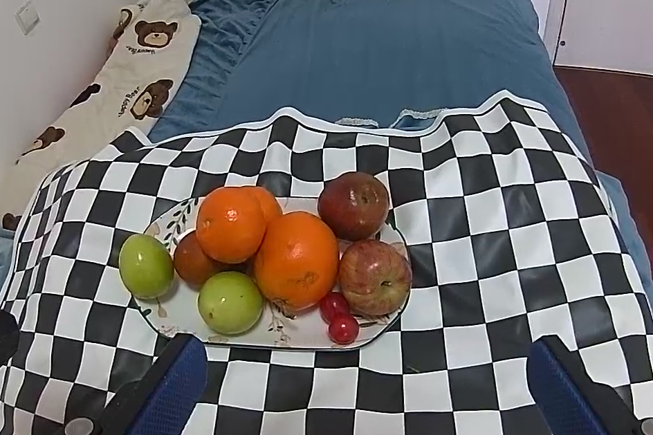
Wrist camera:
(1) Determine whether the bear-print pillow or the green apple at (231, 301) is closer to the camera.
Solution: the green apple
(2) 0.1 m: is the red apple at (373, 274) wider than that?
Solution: no
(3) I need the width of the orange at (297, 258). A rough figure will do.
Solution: about 0.07 m
